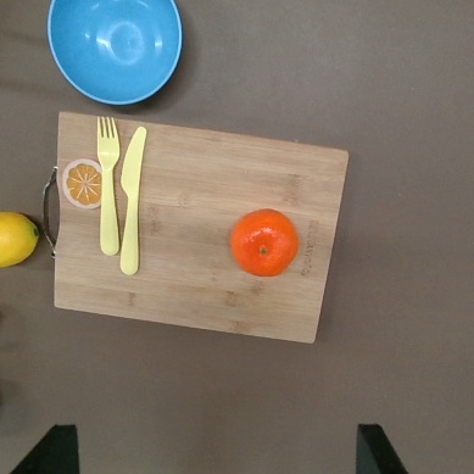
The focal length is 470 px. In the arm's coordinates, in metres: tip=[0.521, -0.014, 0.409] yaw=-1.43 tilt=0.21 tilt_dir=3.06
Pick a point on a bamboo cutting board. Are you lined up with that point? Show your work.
Bamboo cutting board: pixel (205, 178)
Where the gripper would land: (255, 212)
Gap right in the image ≈ -0.059 m
Gap up in the image ≈ 0.034 m
Image right, in the arm's axes = (cos(yaw), sin(yaw)) = (cos(-1.43), sin(-1.43)) = (0.140, -0.990)
Image up, in the arm's axes = (-sin(yaw), cos(yaw)) = (0.990, 0.140)
Move = gap right · image right + gap up · image up = -0.059 · (0.140, -0.990) + 0.034 · (0.990, 0.140) = (0.025, 0.063) m
Target = tip + move = (0.521, -0.014) + (0.025, 0.063) = (0.546, 0.049) m
Distance to move = √(0.025² + 0.063²) = 0.068 m
Lined up (within 0.02 m)? 0.068 ≥ 0.02, so no
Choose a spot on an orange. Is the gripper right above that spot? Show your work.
Orange: pixel (265, 239)
Where the gripper would land: (255, 212)
Gap right in the image ≈ 0.011 m
Gap up in the image ≈ -0.024 m
Image right, in the arm's axes = (cos(yaw), sin(yaw)) = (cos(-1.43), sin(-1.43)) = (0.140, -0.990)
Image up, in the arm's axes = (-sin(yaw), cos(yaw)) = (0.990, 0.140)
Move = gap right · image right + gap up · image up = 0.011 · (0.140, -0.990) + (-0.024) · (0.990, 0.140) = (-0.022, -0.014) m
Target = tip + move = (0.521, -0.014) + (-0.022, -0.014) = (0.499, -0.028) m
Distance to move = √((-0.022)² + (-0.014)²) = 0.026 m
Lined up (within 0.02 m)? 0.026 ≥ 0.02, so no
